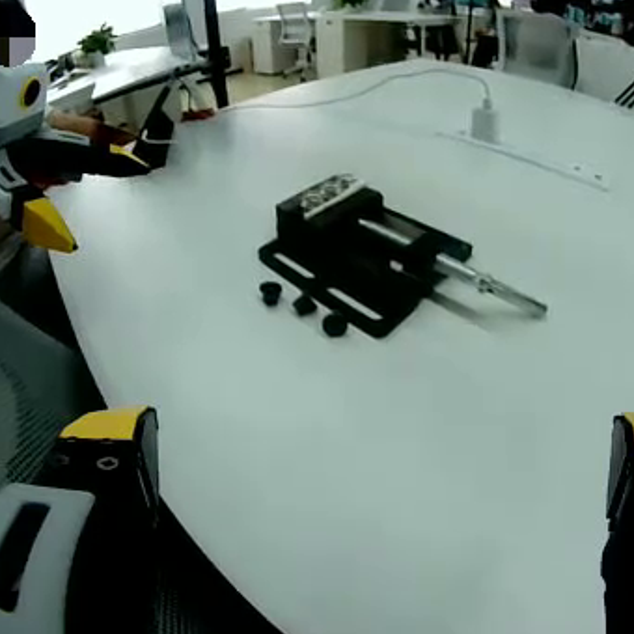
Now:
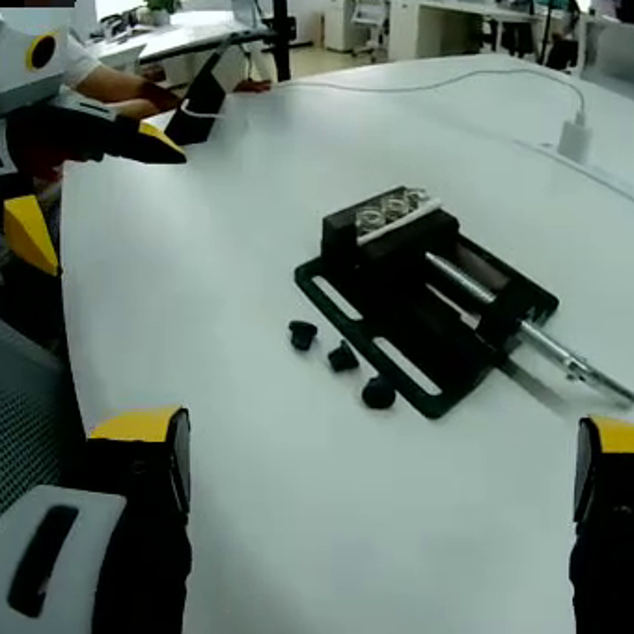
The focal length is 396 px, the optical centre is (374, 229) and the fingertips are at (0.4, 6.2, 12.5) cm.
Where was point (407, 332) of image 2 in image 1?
[352, 279]
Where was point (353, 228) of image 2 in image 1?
[300, 208]
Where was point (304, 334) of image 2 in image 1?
[272, 292]
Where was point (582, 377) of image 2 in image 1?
[491, 290]
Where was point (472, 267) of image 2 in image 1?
[398, 226]
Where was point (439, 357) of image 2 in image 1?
[378, 293]
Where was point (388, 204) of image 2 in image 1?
[325, 188]
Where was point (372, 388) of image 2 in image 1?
[329, 320]
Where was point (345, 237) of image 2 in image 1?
[295, 217]
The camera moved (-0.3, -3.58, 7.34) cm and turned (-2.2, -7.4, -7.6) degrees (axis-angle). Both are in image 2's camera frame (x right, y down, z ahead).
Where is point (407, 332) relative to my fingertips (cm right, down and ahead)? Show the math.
In image 1: (352, 279)
Lens distortion: small
Corrected for the turn = (352, 279) rotated by (2.2, 7.4, 7.6) degrees = (398, 264)
Disparity in y = 264 - 332 = -68 px
Pixels from centre = 264 - 229 = 35 px
Depth = (focal length * move down - pixels from centre * move ahead) / disparity = (396 * (-3.58) - 35 * 7.34) / (-68) = (-1417.68 - 256.9) / (-68) = -1674.58 / (-68) = 24.6 cm
Right of the camera: about 2.1 cm
Down from the camera: about 6.6 cm
Offset = (right, down, depth) - fingertips = (2.1, 6.6, 24.6) - (0.4, 6.2, 12.5) = (1.7, 0.4, 12.1) cm
Is that point where the fingertips would close? no
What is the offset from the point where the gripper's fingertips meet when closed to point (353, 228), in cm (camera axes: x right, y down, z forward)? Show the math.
In image 1: (300, 208)
Lens distortion: small
Corrected for the turn = (300, 208) rotated by (2.2, 7.4, 7.6) degrees = (356, 187)
Disparity in y = 187 - 228 = -41 px
Pixels from centre = 187 - 229 = -42 px
Depth = (focal length * move down - pixels from centre * move ahead) / disparity = (396 * (-3.58) - (-42) * 7.34) / (-41) = (-1417.68 - (-308.28)) / (-41) = -1109.4 / (-41) = 27.1 cm
Right of the camera = (x - centre x) * depth / focal length = (353 - 374) * 27.1 / 396 = -1.4 cm
Down from the camera = (y - centre y) * depth / focal length = (228 - 229) * 27.1 / 396 = -0.1 cm
Offset = (right, down, depth) - fingertips = (-1.4, -0.1, 27.1) - (0.4, 6.2, 12.5) = (-1.8, -6.3, 14.6) cm
Is that point where the fingertips would close? no
